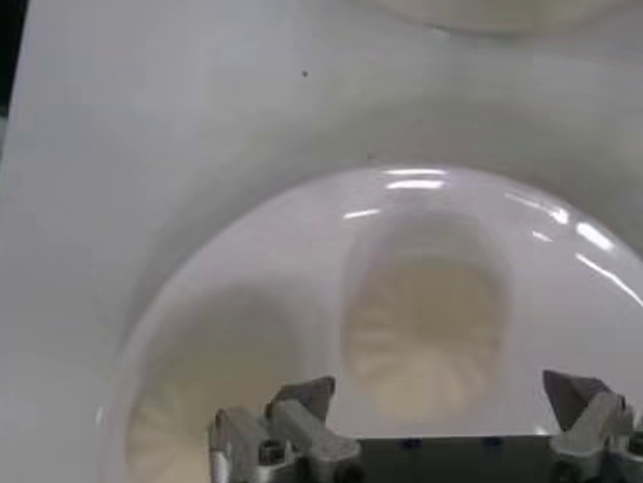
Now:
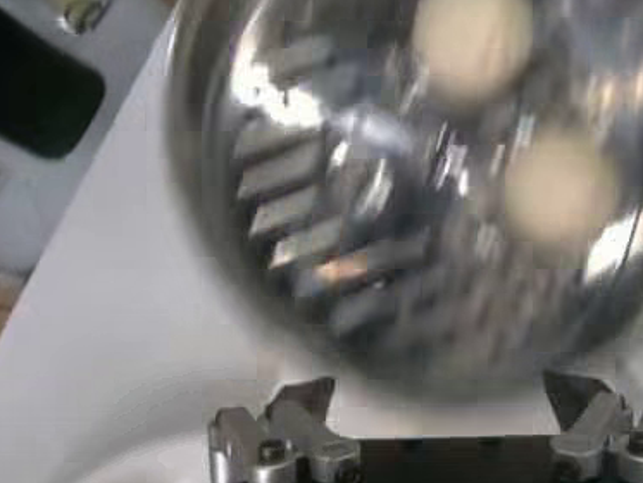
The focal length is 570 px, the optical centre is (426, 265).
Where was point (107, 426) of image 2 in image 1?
[178, 236]
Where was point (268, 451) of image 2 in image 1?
on the gripper
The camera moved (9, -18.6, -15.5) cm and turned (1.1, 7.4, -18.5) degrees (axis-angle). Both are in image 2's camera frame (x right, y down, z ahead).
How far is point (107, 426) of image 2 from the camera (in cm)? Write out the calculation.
Same point in image 1: (178, 236)
Lens distortion: small
Without the rotation = (178, 236) rotated by (-1.1, -7.4, 18.5) degrees = (109, 151)
Parallax in y = 151 - 426 = -275 px
Pixels from centre = 151 - 265 = -114 px
Depth = (focal length × move down - pixels from centre × move ahead) / parallax = (570 × (-18.6) - (-114) × (-15.5)) / (-275) = (-10602 - 1767) / (-275) = -12369 / (-275) = 45.0 cm
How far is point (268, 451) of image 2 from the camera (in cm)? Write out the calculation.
Same point in image 1: it moves with the camera, so can't triangulate
Depth ≈ 15.6 cm
